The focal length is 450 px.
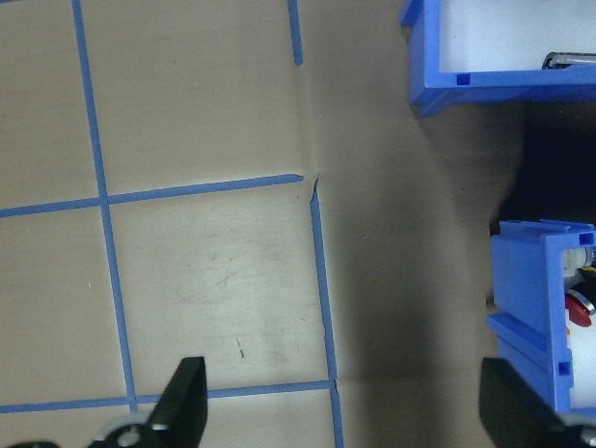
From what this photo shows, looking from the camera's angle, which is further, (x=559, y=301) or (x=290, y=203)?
(x=290, y=203)

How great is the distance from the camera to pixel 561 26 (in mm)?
460

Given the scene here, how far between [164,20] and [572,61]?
424mm

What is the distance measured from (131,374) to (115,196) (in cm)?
21.1

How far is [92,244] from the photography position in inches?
20.55

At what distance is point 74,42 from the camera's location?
506mm

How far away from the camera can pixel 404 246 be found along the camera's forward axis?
493 millimetres

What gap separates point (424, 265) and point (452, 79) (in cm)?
21.5

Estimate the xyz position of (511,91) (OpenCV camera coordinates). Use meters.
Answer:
(0.200, -0.124, 0.417)

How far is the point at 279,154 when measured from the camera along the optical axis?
19.58 inches

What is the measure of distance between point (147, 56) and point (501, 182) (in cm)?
41.4

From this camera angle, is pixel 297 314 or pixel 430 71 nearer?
pixel 430 71

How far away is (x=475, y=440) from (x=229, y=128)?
0.45m

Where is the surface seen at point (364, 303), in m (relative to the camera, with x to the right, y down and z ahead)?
(0.074, 0.089, 0.501)

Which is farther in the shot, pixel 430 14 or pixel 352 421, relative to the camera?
pixel 352 421

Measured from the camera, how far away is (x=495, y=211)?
0.48 m

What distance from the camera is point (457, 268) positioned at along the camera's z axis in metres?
0.49

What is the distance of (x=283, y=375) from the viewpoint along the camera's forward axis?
0.51 m

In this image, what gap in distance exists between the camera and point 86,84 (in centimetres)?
50.9

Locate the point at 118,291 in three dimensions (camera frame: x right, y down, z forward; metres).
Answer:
(-0.211, 0.079, 0.524)

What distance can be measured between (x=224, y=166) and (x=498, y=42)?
32.0cm
